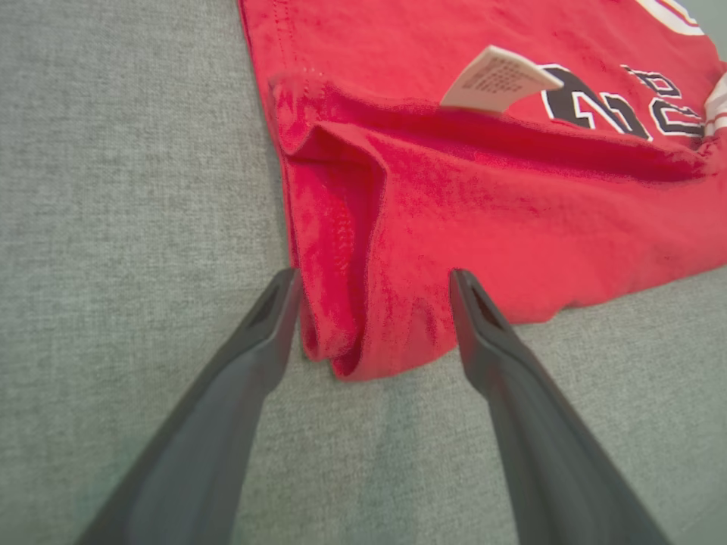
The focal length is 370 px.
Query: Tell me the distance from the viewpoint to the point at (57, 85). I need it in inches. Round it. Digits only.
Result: 4
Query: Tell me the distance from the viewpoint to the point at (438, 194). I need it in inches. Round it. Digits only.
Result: 5
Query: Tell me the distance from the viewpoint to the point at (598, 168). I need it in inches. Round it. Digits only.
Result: 7
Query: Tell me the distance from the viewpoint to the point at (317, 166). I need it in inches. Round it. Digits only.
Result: 5
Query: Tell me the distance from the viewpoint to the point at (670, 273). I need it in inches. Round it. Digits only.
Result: 7
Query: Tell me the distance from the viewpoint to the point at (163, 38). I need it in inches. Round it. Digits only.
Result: 5
